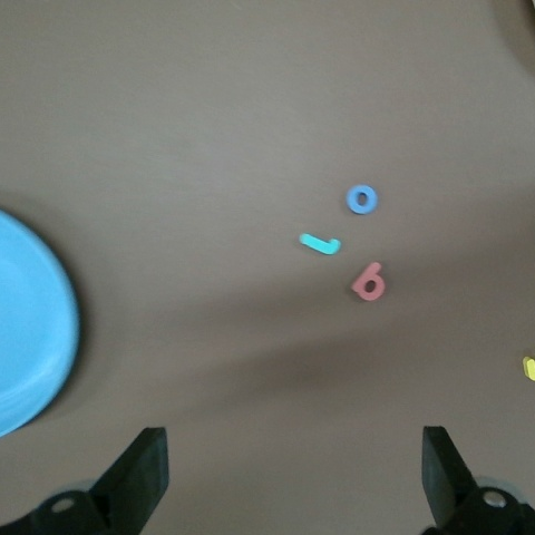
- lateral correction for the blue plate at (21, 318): left
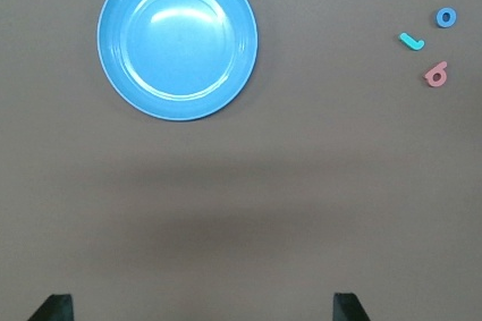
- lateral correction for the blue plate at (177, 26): left
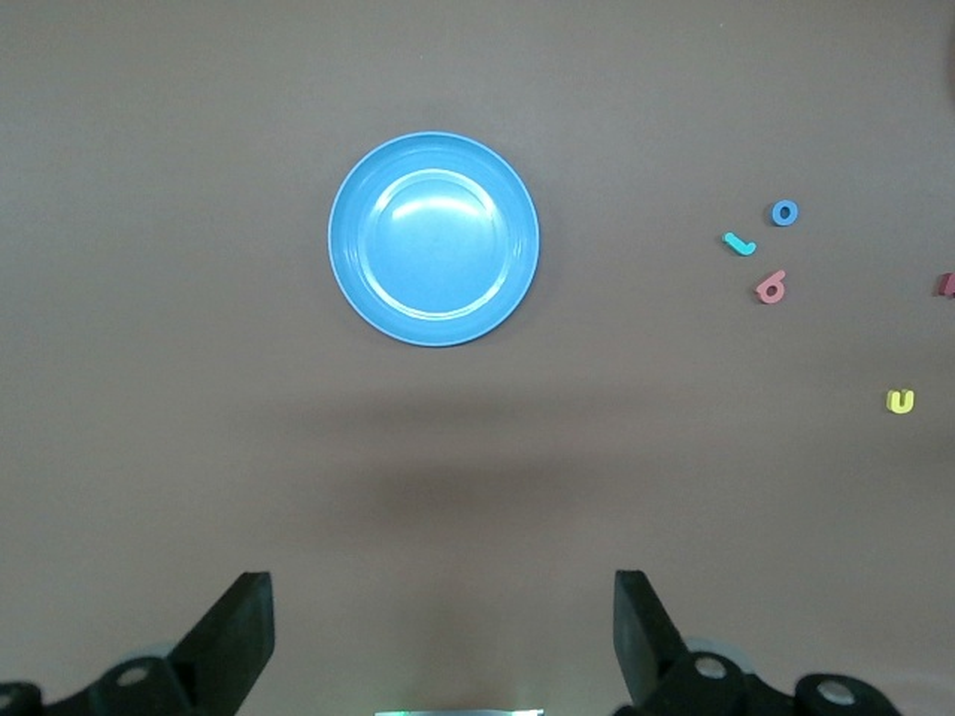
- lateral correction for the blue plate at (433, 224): left
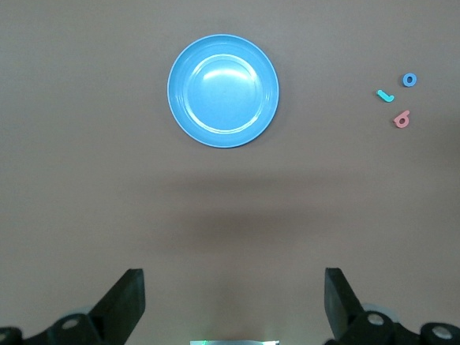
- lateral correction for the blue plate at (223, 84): left
